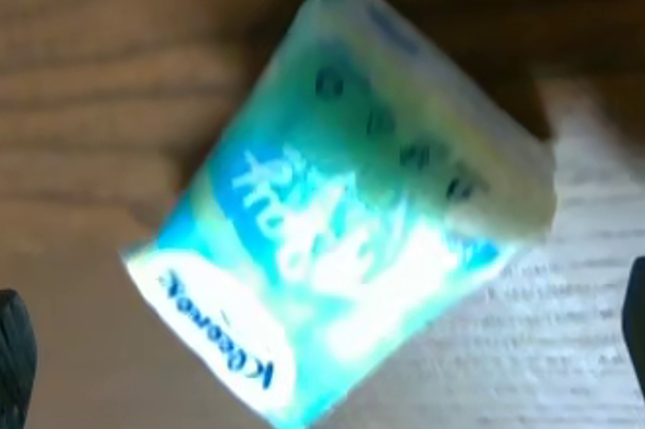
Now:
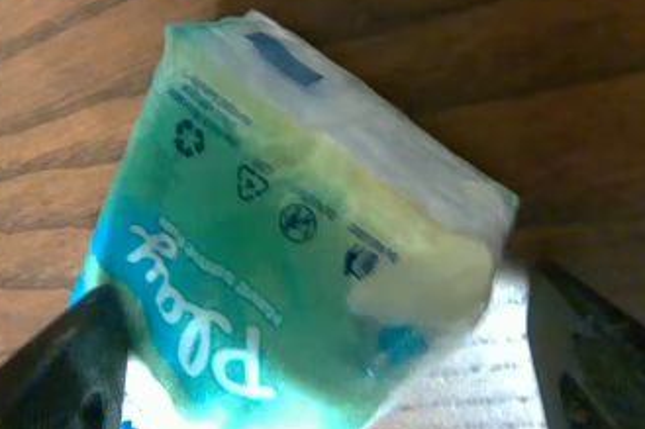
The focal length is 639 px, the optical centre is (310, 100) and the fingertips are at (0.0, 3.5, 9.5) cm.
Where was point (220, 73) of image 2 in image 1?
[355, 34]
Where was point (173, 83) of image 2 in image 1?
[320, 36]
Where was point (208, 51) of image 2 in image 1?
[345, 15]
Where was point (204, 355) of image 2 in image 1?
[305, 261]
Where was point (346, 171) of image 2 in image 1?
[452, 122]
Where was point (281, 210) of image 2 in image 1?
[402, 146]
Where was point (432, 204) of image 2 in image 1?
[512, 155]
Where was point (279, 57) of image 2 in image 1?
[389, 28]
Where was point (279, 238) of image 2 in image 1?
[397, 166]
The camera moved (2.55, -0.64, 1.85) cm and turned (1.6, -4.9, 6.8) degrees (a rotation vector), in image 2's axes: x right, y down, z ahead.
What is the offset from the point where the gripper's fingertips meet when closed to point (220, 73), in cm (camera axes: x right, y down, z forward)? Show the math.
In image 1: (355, 34)
Lens distortion: small
With the camera's turn undone = (355, 34) rotated by (-1.6, 4.9, -6.8) degrees = (403, 43)
Parallax in x = 403 - 220 = 183 px
Pixels from centre = 403 - 310 = 93 px
Depth = (focal length · move right - pixels from centre · move ahead) / parallax = (639 · 2.55 - 93 · 1.85) / 183 = (1629.45 - 172.05) / 183 = 1457.4 / 183 = 8.0 cm
Right of the camera = (x - centre x) · depth / focal length = (220 - 310) · 8.0 / 639 = -1.1 cm
Down from the camera = (y - centre y) · depth / focal length = (73 - 100) · 8.0 / 639 = -0.3 cm
Offset = (right, down, depth) - fingertips = (-1.1, -0.3, 8.0) - (0.0, 3.5, 9.5) = (-1.1, -3.8, -1.5) cm
Between the fingers? no
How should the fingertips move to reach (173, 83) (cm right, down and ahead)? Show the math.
In image 1: (320, 36)
Lens distortion: small
With the camera's turn undone = (320, 36) rotated by (-1.6, 4.9, -6.8) degrees = (368, 50)
Parallax in x = 368 - 173 = 195 px
Pixels from centre = 368 - 310 = 58 px
Depth = (focal length · move right - pixels from centre · move ahead) / parallax = (639 · 2.55 - 58 · 1.85) / 195 = (1629.45 - 107.3) / 195 = 1522.15 / 195 = 7.8 cm
Right of the camera = (x - centre x) · depth / focal length = (173 - 310) · 7.8 / 639 = -1.7 cm
Down from the camera = (y - centre y) · depth / focal length = (83 - 100) · 7.8 / 639 = -0.2 cm
Offset = (right, down, depth) - fingertips = (-1.7, -0.2, 7.8) - (0.0, 3.5, 9.5) = (-1.7, -3.7, -1.7) cm
Between the fingers? no
